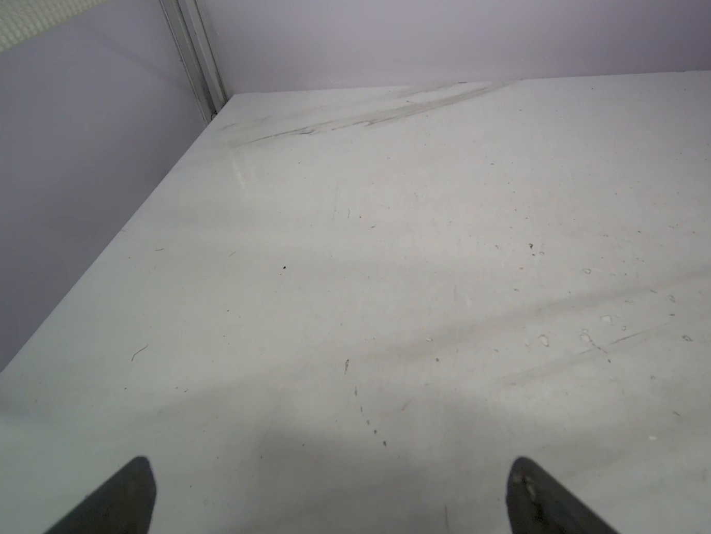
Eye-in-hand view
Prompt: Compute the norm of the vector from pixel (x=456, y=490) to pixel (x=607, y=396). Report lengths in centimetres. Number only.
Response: 7.7

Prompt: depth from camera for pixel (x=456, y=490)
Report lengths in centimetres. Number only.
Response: 13.7

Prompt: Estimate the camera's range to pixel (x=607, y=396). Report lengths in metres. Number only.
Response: 0.155

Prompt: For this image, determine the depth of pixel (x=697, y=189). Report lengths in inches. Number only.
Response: 9.2

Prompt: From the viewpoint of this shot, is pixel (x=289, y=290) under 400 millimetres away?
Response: Yes

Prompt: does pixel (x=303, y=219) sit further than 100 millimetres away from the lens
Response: Yes

